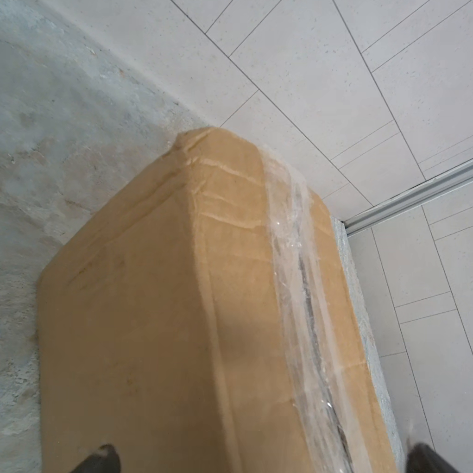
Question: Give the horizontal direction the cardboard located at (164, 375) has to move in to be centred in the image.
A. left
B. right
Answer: B. right

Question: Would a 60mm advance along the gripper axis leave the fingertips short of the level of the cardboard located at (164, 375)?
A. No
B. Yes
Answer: A. No

